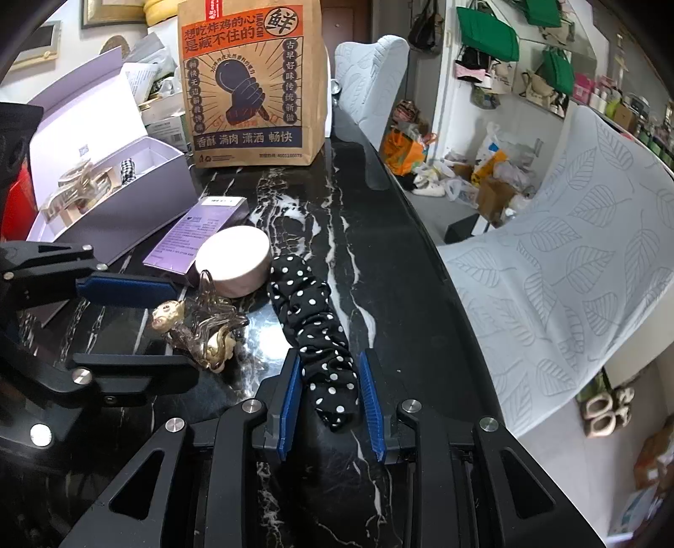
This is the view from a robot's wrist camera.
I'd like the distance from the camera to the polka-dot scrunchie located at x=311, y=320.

It's about 0.122 m away.

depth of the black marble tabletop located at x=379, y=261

About 0.177 m.

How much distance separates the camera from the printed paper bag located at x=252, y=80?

Roughly 0.196 m.

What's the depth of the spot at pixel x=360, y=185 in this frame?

It's roughly 0.246 m from the lens.

